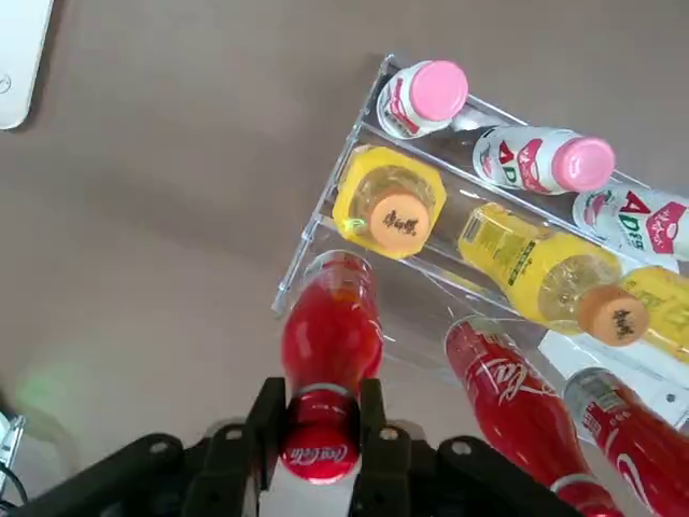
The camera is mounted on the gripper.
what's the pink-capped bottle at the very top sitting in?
a clear plastic rack
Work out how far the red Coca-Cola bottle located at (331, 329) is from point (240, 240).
36.8cm
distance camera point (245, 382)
58.3cm
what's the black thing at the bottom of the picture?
it's a black gripper with two fingers.
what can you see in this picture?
coca-cola bottles, yellow bottles with orange caps, white bottles with pink caps, a clear rack, a black gripper
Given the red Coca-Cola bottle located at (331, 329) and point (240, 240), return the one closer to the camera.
The red Coca-Cola bottle located at (331, 329)
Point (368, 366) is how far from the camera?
18.0cm
